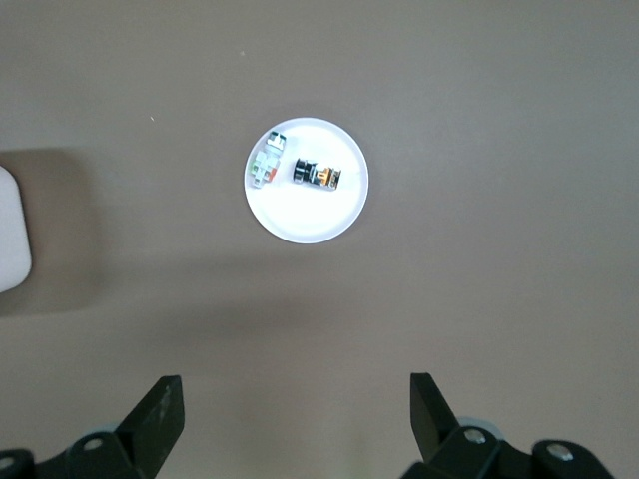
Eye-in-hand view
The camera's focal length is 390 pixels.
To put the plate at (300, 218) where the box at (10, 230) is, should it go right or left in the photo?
left
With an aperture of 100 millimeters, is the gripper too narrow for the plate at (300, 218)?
yes
